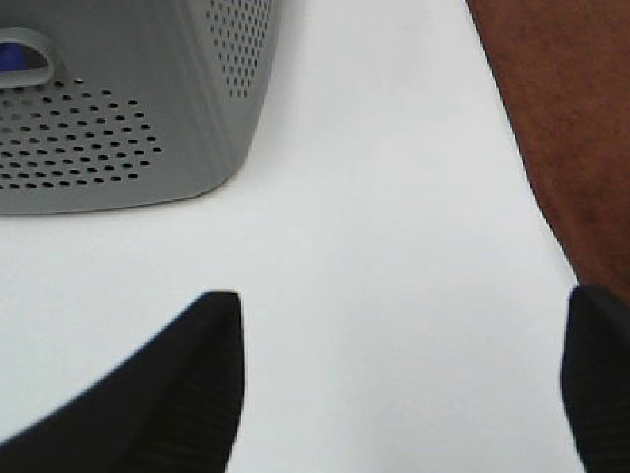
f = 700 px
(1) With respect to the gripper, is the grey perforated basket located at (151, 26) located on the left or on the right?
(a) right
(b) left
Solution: (b) left
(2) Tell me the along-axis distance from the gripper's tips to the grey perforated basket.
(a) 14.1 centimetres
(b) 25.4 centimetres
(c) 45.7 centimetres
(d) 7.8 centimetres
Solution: (b) 25.4 centimetres
